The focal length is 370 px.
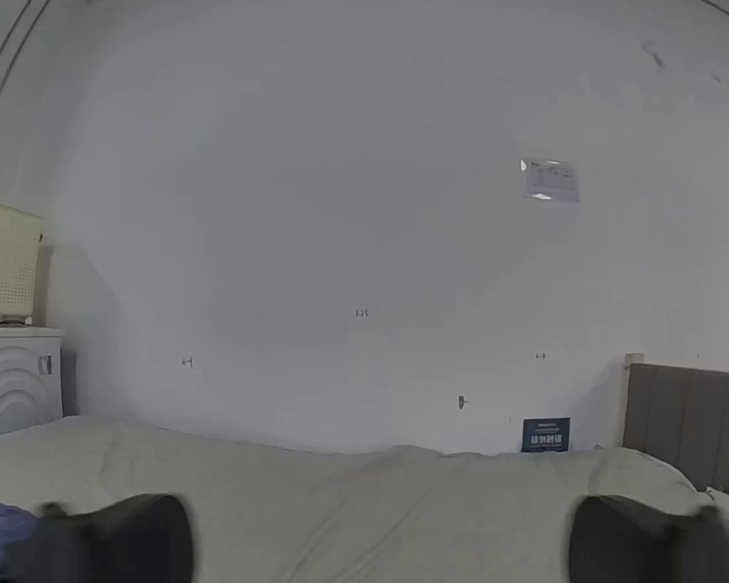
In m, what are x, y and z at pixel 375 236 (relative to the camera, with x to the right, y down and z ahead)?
(0.037, -0.186, 1.251)

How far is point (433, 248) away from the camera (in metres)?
1.226

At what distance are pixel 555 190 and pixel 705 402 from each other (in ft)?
2.869

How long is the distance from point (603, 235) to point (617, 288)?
7.76 inches

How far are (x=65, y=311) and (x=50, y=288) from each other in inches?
6.93

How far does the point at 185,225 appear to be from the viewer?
1336 millimetres

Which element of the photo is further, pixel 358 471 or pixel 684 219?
pixel 684 219

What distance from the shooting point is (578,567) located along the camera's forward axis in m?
0.071

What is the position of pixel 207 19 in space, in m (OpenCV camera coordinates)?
(-0.815, -1.418, 1.494)

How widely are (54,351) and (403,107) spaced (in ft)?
5.503

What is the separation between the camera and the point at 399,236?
124.3cm

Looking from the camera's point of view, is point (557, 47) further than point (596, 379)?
Yes

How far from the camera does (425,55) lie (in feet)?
4.356

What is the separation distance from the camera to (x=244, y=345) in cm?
124.7

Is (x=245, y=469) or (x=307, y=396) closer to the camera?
(x=245, y=469)

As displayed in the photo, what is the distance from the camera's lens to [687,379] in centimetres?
70.3

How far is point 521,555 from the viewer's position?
48.0cm

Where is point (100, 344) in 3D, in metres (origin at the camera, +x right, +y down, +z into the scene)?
(-1.123, 0.201, 1.319)

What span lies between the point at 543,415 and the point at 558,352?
0.222 m

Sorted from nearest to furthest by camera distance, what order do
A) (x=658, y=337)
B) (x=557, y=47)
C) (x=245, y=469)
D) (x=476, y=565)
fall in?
(x=476, y=565), (x=245, y=469), (x=658, y=337), (x=557, y=47)

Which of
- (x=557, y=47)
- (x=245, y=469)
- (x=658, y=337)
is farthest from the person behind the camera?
(x=557, y=47)

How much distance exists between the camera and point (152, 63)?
1493 millimetres

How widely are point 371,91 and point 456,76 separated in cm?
34.3
